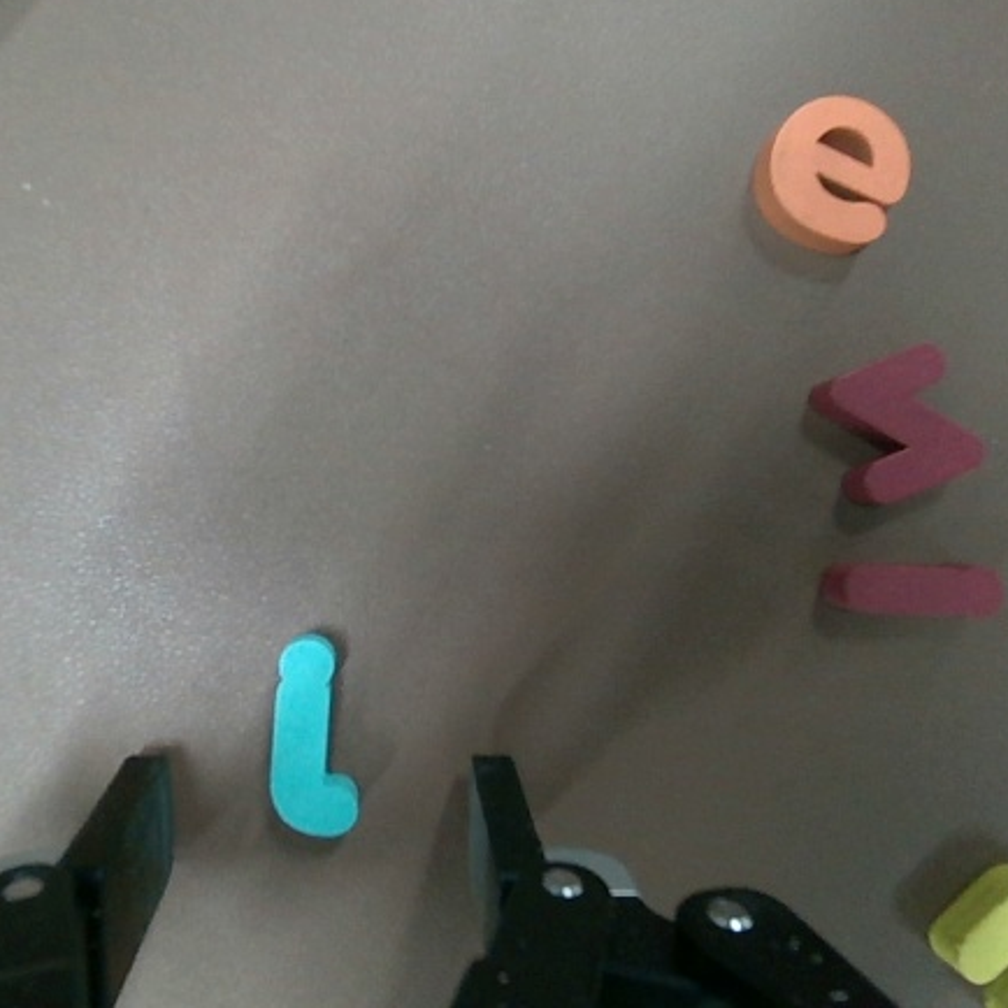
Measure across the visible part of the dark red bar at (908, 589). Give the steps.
True span ~ 3.0 cm
Endpoints: (821, 589), (1002, 589)
Apparent span = 1002 - 821 = 181 px
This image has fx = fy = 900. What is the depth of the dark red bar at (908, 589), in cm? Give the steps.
Distance = focal length * true span / apparent span = 900 * 3.0 / 181 = 14.9 cm
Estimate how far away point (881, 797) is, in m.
0.161
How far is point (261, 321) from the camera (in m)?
0.162
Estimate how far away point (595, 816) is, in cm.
15.9
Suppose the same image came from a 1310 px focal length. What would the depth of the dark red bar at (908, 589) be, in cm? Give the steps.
Distance = focal length * true span / apparent span = 1310 * 3.0 / 181 = 21.7 cm
